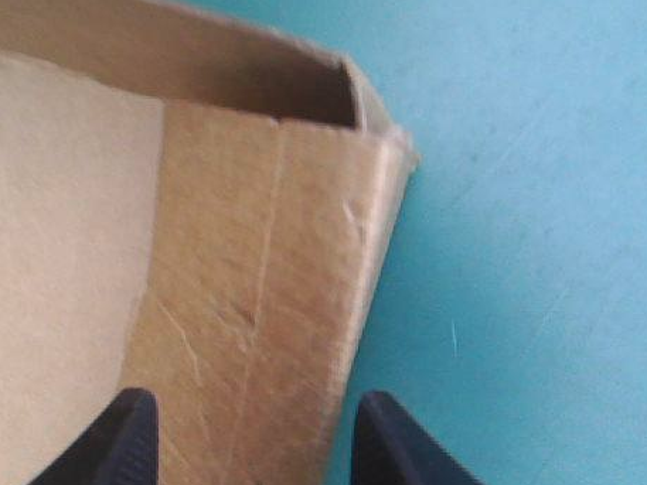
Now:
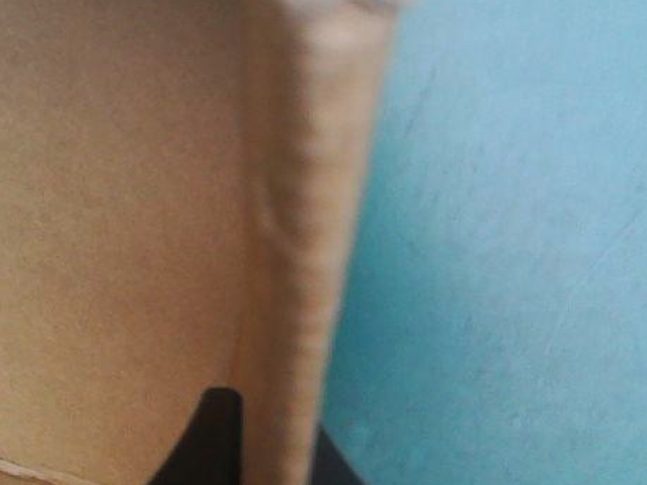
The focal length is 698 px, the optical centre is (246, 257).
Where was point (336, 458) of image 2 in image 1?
on the gripper
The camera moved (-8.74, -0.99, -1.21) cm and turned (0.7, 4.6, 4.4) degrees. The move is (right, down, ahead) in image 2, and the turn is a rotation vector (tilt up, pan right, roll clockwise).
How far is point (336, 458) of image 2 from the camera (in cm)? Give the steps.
In image 1: it moves with the camera, so can't triangulate
Estimated depth ≈ 9.5 cm
